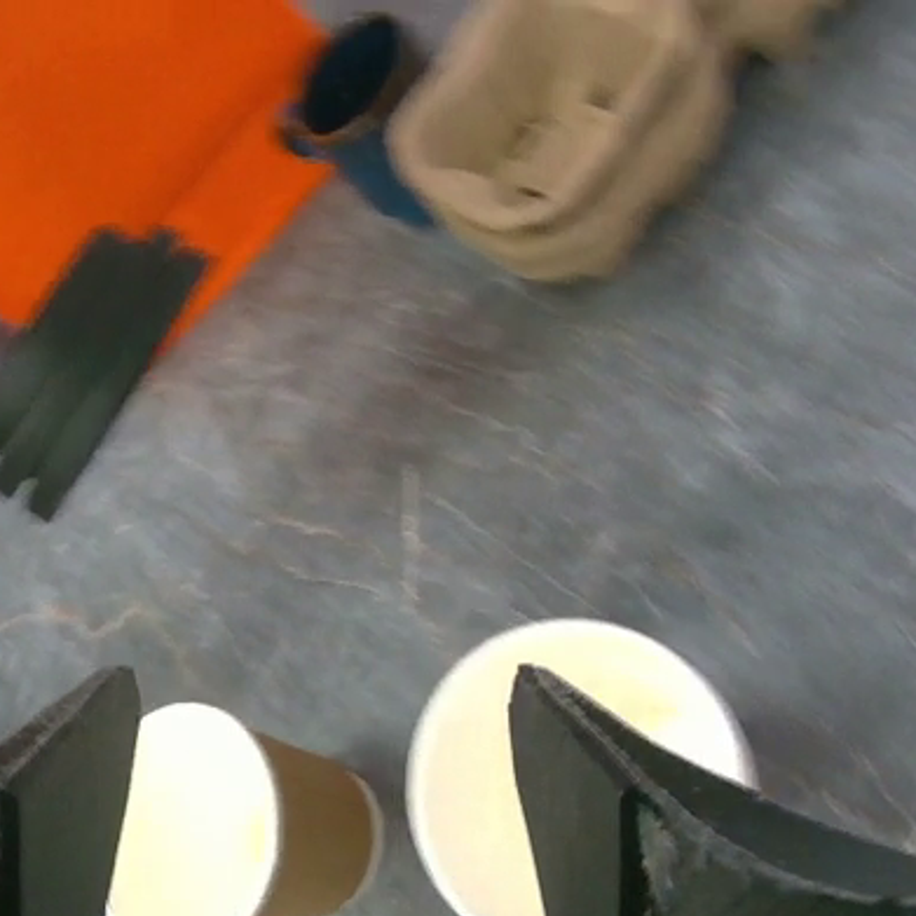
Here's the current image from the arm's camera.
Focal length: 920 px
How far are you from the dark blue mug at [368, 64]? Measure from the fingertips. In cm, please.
roughly 36.5cm

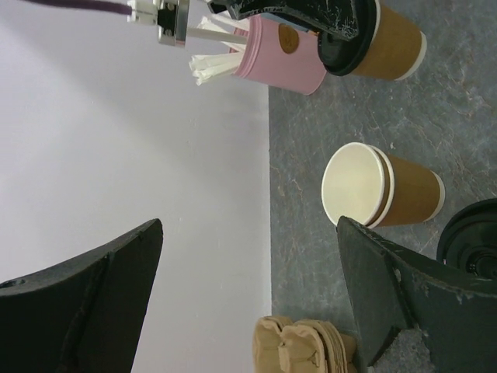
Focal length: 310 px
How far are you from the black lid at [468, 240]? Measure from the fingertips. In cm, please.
roughly 14.6cm

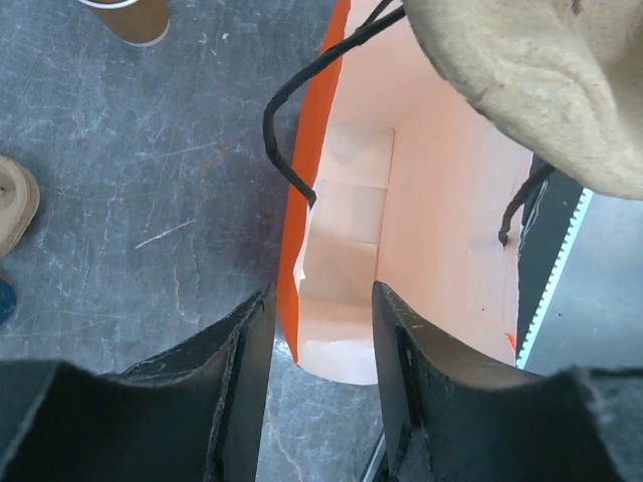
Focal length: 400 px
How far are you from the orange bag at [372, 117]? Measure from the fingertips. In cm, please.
roughly 32.6cm

